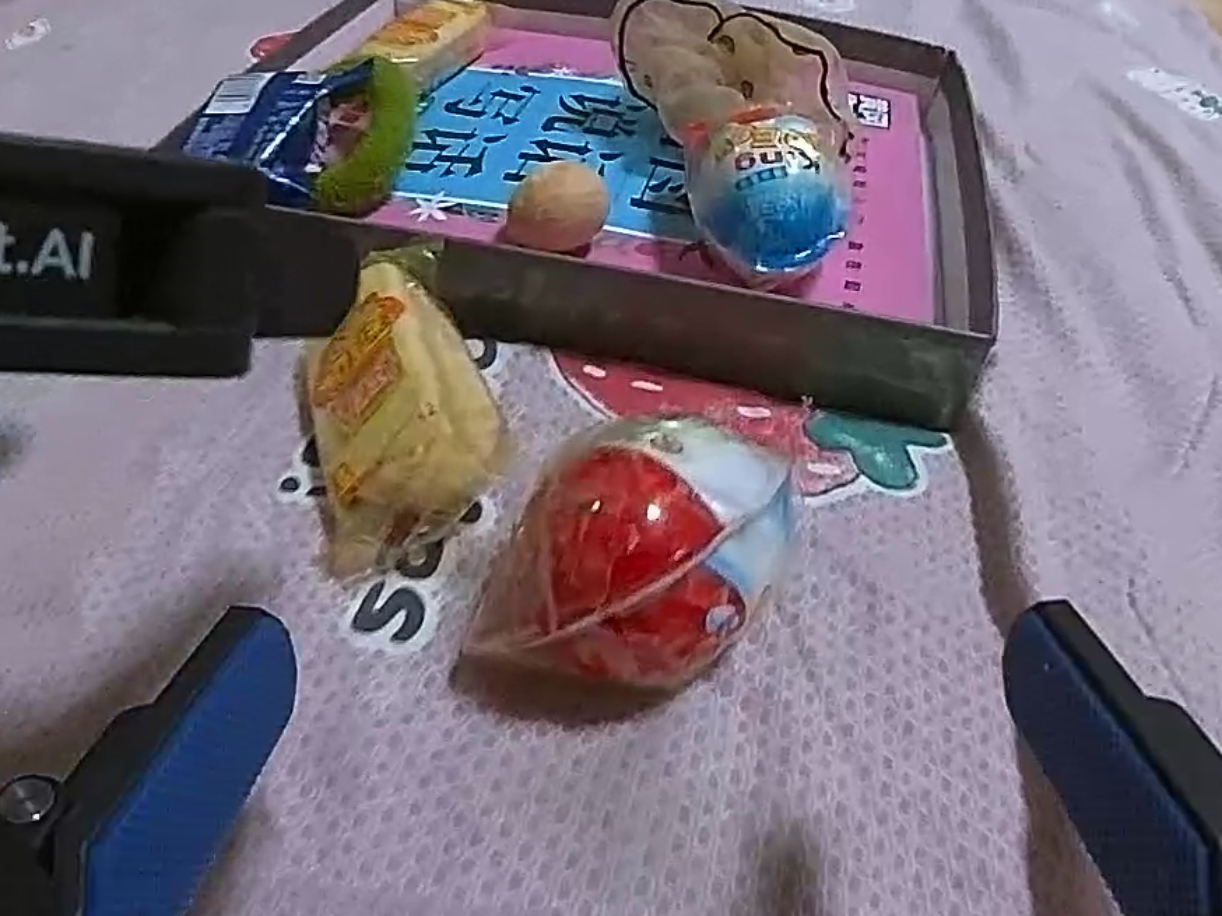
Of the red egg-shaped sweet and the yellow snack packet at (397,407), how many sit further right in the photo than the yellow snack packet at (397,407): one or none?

One

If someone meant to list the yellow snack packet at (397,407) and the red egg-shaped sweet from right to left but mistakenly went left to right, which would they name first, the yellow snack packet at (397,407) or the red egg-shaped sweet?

The yellow snack packet

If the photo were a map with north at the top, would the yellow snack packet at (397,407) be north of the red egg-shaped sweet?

Yes

